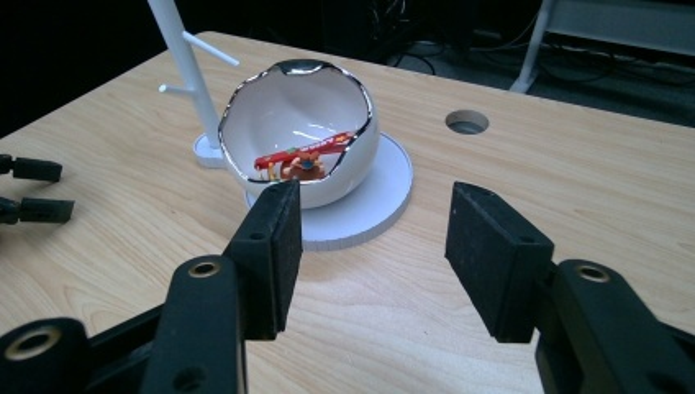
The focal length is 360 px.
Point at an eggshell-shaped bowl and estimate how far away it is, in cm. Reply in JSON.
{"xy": [300, 107], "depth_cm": 35.9}
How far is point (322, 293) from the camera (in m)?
0.284
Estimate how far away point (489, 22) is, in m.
1.860
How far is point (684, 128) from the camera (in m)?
0.382
